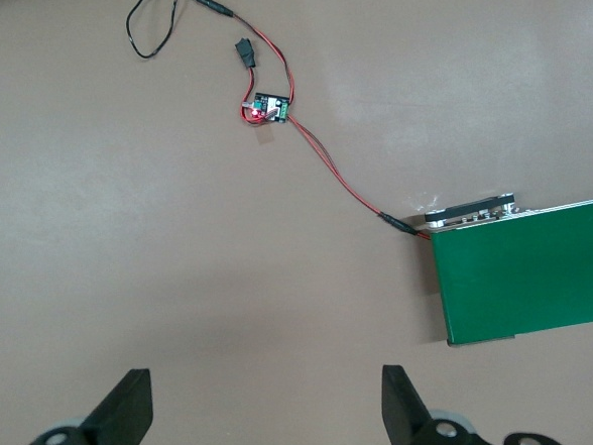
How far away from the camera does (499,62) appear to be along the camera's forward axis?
0.528m

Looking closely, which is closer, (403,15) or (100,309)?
(403,15)

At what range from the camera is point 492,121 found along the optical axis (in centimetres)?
53.6

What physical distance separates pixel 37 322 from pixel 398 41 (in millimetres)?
694

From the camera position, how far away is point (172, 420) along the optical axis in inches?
24.23

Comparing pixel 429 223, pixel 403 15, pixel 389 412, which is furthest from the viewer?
pixel 403 15

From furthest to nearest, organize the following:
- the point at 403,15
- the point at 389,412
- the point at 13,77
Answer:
the point at 13,77
the point at 403,15
the point at 389,412

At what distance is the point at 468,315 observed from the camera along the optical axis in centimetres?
49.5

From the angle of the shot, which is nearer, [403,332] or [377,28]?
[377,28]

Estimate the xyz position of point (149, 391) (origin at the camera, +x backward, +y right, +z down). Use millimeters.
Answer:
(-151, -58, 66)

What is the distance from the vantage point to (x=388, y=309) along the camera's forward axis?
57.2cm

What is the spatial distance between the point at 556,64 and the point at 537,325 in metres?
0.345

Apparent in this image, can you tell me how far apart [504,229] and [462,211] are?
0.178 ft

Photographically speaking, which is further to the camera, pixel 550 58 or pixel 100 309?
pixel 100 309

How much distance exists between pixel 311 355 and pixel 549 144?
0.449 metres

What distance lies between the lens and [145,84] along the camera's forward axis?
56.9 centimetres

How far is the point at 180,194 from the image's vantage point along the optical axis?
58.0 cm

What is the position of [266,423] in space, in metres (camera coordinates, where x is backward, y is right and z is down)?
(-0.604, -0.047, 0.315)

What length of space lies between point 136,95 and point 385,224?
409mm

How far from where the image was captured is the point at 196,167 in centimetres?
57.5

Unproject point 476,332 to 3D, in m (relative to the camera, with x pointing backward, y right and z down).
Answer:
(-0.495, 0.229, 0.140)

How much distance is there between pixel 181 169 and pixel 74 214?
0.185m

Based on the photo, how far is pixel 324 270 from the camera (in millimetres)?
574
